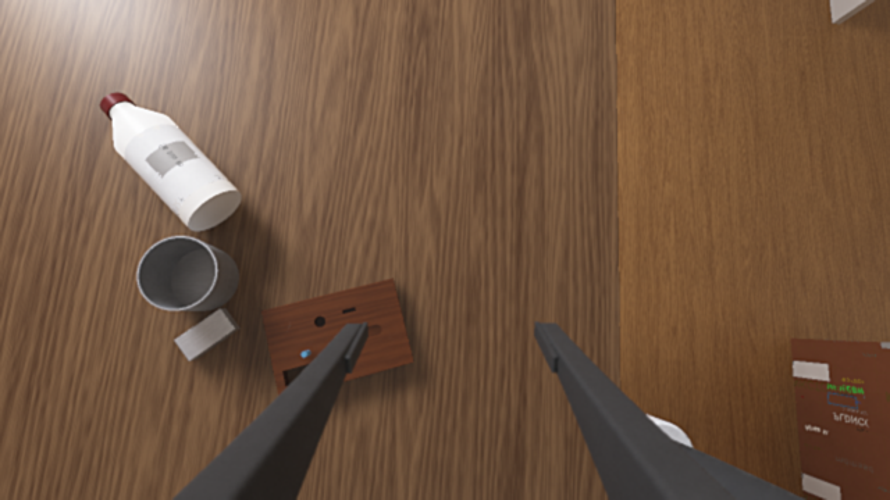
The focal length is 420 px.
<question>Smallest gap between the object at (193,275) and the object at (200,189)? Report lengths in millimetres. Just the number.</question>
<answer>14</answer>
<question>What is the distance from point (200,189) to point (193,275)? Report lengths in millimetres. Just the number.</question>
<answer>105</answer>
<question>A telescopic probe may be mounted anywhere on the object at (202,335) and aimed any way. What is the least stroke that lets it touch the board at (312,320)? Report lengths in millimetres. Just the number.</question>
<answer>31</answer>
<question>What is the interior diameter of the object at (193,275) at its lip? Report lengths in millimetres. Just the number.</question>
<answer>71</answer>
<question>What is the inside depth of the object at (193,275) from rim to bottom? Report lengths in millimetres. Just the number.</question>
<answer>59</answer>
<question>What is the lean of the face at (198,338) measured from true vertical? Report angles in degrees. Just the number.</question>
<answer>90</answer>
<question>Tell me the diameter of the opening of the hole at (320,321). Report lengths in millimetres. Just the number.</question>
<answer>12</answer>
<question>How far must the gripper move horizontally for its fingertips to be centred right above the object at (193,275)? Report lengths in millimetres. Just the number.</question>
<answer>240</answer>
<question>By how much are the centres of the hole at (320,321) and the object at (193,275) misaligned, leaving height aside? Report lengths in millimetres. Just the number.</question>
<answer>141</answer>
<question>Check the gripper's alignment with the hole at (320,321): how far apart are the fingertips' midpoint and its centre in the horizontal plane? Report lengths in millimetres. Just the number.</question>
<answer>102</answer>
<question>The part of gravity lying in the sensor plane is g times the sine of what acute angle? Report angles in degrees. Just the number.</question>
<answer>12</answer>
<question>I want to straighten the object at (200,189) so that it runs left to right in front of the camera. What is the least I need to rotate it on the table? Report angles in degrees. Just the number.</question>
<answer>46</answer>
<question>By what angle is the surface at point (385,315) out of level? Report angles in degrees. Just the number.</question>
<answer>0</answer>
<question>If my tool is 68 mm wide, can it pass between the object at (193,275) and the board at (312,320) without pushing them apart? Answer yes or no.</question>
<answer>No</answer>
